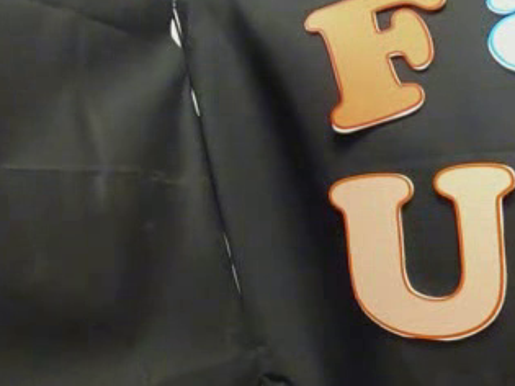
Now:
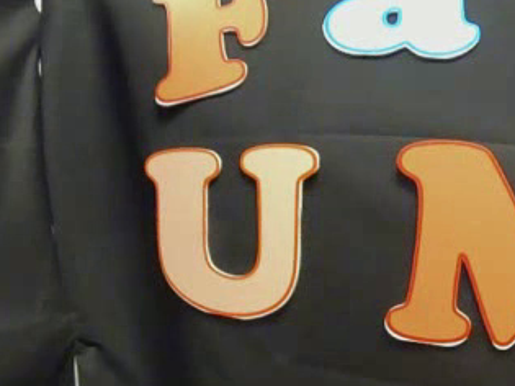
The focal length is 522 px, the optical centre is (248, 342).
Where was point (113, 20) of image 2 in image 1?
[262, 51]
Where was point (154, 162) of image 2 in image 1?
[340, 190]
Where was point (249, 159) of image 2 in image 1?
[443, 180]
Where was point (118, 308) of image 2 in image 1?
[302, 342]
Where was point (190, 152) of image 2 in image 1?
[378, 178]
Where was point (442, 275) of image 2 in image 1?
out of view
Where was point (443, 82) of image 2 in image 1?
out of view
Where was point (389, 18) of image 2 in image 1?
out of view
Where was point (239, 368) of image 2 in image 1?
out of view
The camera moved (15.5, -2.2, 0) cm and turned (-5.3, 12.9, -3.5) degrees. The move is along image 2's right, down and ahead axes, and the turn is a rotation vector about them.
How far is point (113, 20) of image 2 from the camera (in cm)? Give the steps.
Same point in image 1: (262, 51)
Lens distortion: too large to triangulate
Depth by eye ≈ 86.3 cm
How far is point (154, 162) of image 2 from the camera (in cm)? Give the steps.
Same point in image 1: (340, 190)
Lens distortion: too large to triangulate
Depth by eye ≈ 89.3 cm
